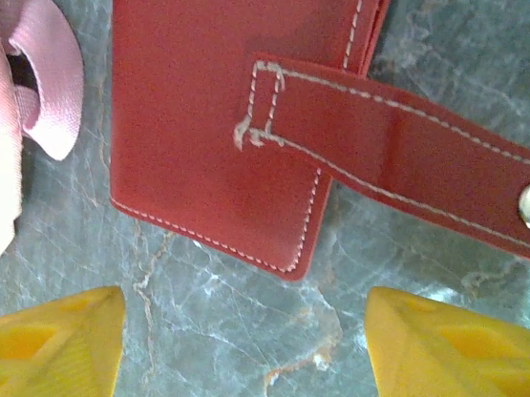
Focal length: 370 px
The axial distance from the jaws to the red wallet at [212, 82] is 2.9 cm.
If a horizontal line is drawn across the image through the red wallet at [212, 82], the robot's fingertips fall below it.
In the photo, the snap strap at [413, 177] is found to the right of the gripper.
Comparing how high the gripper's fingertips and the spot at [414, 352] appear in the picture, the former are higher.
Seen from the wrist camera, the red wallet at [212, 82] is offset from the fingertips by 0.9 cm left.
